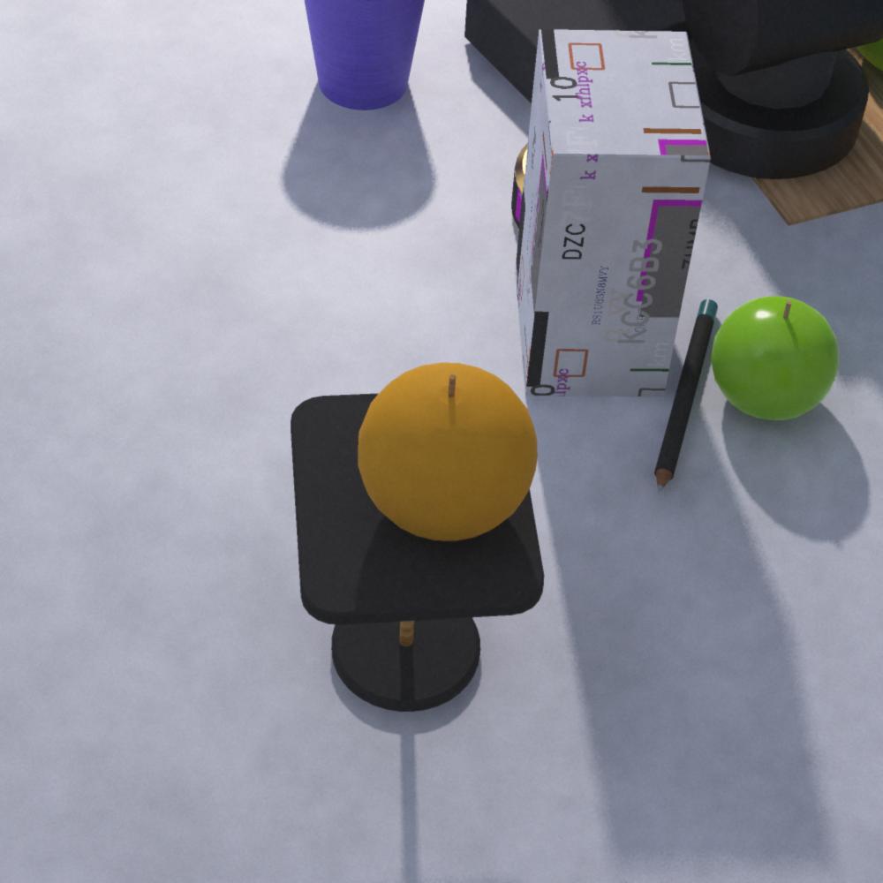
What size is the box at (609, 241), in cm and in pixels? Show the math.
Actual size ≈ 18.2 cm
Edges: (594, 395), (631, 31)
Size in pixels = √((631 − 594)² + (395 − 31)²) = 366 px
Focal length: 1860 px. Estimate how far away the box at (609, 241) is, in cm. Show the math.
Depth = focal length × actual size / size in pixels = 1860 × 18.2 / 366 = 92.5 cm
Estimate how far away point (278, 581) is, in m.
0.860
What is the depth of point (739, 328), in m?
0.910
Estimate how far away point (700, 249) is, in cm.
102.1
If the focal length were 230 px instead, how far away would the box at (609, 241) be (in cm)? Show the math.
Depth = focal length × actual size / size in pixels = 230 × 18.2 / 366 = 11.4 cm
